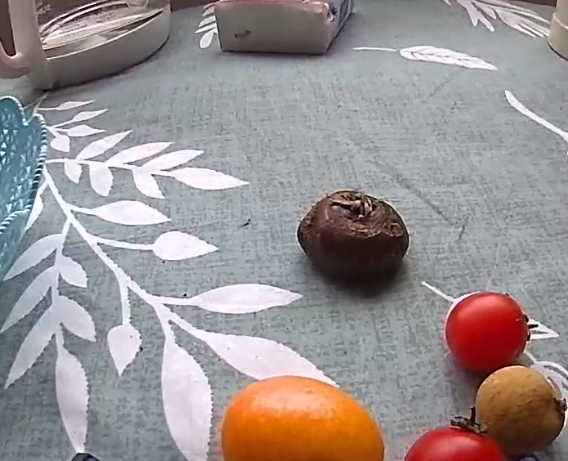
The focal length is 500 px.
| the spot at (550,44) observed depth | 16 in. |
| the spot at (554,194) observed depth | 9 in. |
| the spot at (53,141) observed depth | 12 in. |
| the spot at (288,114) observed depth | 12 in. |
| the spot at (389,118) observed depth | 11 in. |
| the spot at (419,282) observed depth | 8 in. |
